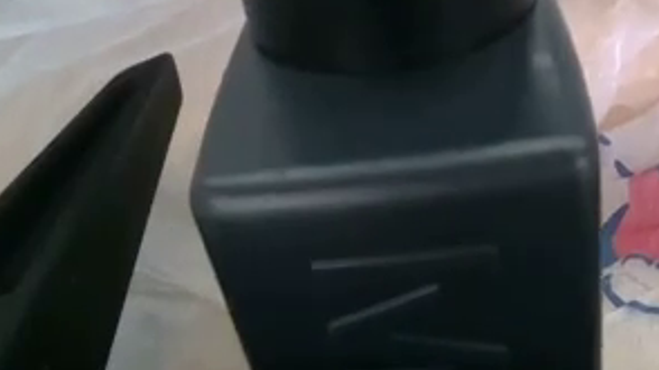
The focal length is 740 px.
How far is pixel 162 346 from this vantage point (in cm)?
15.1

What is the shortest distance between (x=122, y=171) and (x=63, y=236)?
16 millimetres

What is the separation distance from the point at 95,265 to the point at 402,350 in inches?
1.71

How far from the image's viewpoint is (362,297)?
0.063 metres

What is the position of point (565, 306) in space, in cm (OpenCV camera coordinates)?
(2.1, 1.1, 6.6)

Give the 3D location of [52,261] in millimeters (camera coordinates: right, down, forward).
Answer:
(-29, 8, 84)

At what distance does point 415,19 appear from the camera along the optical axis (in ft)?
0.203

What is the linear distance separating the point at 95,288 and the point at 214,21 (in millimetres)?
60

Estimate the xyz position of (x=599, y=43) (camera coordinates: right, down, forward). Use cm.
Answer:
(7.3, -3.8, 19.1)

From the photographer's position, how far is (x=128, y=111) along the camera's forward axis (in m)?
0.108

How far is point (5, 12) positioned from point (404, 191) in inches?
2.98

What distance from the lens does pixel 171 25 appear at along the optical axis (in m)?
0.129

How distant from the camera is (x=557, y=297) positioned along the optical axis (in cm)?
6.5

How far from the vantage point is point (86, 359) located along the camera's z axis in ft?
0.302

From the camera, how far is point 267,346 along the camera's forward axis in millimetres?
68

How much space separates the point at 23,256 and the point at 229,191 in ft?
0.132

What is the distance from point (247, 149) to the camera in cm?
6.2

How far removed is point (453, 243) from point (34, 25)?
8.0 centimetres
